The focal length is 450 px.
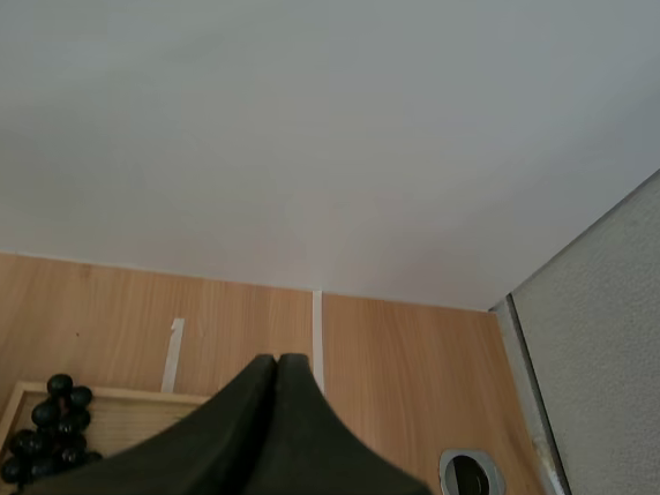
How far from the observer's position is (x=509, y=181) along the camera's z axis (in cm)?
42.5

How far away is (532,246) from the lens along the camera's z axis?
0.516m

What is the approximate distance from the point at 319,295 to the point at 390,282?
94 mm

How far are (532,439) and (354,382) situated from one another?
23.5 cm

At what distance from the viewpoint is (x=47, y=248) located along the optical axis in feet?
1.626

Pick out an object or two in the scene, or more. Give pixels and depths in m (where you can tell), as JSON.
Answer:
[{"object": "grey panel", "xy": [629, 372], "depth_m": 0.440}, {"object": "tray", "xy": [122, 396], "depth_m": 0.427}, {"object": "wedge", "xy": [277, 366]}]

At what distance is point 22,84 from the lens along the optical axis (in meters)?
0.327

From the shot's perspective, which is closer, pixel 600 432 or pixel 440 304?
pixel 600 432

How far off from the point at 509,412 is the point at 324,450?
1.880 ft

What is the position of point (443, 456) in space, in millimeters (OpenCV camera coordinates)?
(129, 238, 504)

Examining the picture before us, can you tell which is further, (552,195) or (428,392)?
(428,392)

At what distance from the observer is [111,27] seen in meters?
0.294

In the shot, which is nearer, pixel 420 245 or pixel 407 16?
pixel 407 16

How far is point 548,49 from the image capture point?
0.314 meters

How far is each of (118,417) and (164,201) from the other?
0.214 m

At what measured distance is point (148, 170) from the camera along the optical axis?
0.402 metres

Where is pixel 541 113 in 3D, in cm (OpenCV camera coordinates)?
(17.2, -10.9, 36.0)

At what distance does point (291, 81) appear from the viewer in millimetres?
331
